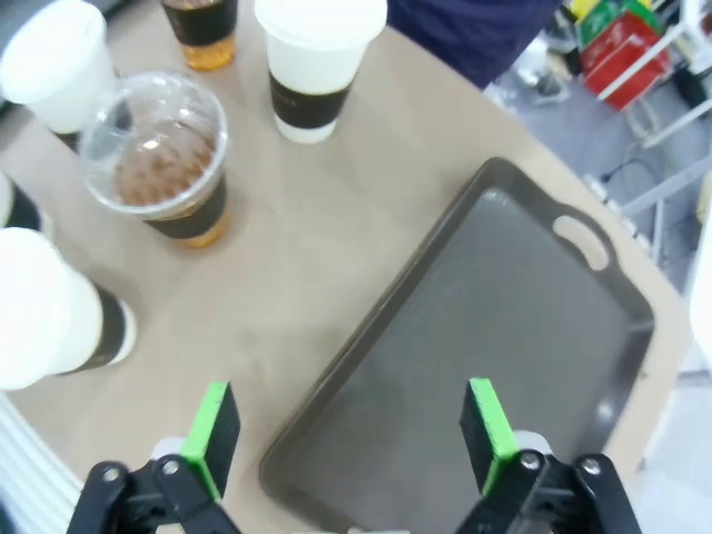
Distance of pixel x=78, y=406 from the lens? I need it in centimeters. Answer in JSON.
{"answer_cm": 29.0}
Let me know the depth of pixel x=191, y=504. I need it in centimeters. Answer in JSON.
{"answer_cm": 7.7}
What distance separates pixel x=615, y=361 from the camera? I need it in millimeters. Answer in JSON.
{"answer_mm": 397}
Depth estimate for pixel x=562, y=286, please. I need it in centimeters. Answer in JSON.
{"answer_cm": 39.8}
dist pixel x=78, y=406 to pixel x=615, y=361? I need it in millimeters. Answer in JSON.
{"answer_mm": 564}
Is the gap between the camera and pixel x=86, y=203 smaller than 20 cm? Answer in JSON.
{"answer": false}
